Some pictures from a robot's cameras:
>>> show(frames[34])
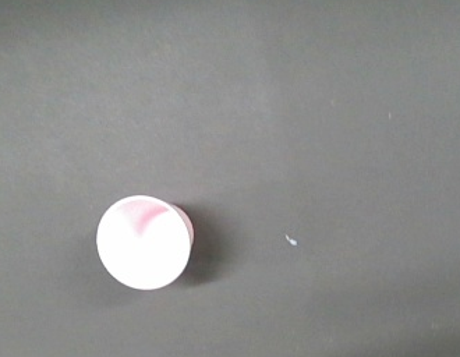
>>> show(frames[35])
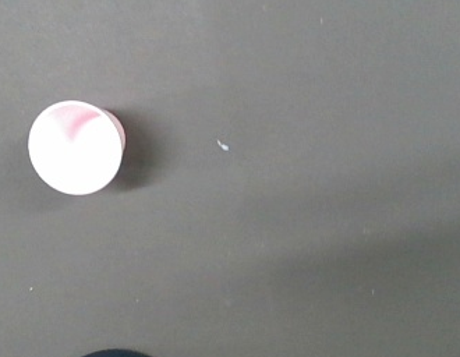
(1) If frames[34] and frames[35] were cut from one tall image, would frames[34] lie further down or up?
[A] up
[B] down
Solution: A
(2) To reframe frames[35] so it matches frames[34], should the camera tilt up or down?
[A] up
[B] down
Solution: A
